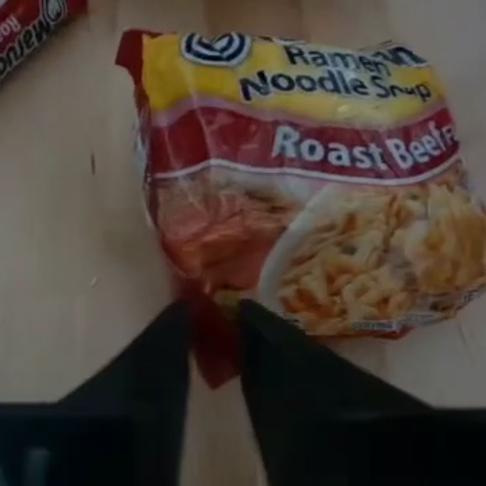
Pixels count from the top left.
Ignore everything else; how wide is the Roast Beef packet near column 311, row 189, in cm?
9 cm

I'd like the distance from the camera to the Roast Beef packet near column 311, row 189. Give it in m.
0.11 m

